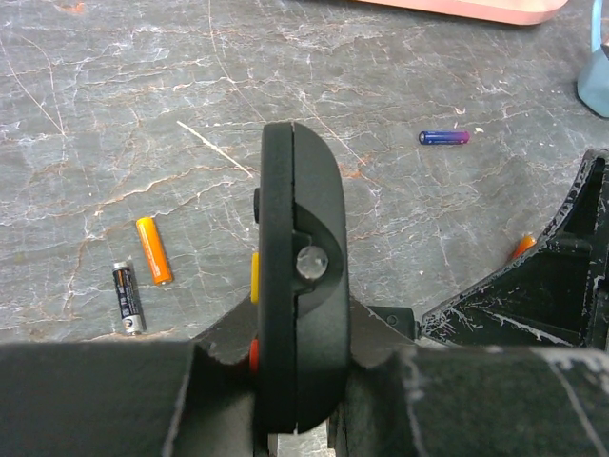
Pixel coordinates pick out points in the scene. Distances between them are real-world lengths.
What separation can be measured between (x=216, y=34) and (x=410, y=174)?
0.20m

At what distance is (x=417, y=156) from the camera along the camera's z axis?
30.5 cm

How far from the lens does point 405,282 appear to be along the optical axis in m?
0.26

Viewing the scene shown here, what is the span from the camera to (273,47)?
0.32m

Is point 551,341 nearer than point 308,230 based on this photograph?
No

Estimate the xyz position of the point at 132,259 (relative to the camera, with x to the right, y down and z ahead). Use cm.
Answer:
(-10.9, 1.8, 22.7)

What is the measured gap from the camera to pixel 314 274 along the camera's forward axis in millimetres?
72

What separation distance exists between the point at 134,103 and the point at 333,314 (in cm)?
26.3

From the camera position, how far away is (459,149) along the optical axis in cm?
31.8

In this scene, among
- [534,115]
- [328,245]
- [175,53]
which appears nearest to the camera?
[328,245]

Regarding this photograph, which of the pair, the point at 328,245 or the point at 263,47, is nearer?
the point at 328,245

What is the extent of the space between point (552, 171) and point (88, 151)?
375 mm

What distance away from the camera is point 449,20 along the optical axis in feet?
1.27

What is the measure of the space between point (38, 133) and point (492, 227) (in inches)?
13.15

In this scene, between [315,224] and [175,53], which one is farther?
[175,53]

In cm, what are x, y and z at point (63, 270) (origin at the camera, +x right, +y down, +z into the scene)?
(-14.5, 2.4, 21.6)

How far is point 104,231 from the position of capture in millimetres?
230

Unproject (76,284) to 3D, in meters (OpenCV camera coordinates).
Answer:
(-0.136, 0.032, 0.215)

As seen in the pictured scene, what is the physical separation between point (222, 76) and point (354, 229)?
162 millimetres

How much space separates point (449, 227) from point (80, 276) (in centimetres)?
25.2

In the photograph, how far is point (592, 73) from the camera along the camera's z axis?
35.9 centimetres

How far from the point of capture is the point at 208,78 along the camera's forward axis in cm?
29.3

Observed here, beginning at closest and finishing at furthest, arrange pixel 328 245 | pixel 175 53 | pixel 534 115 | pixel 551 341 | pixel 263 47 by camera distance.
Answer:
pixel 328 245 → pixel 551 341 → pixel 175 53 → pixel 263 47 → pixel 534 115
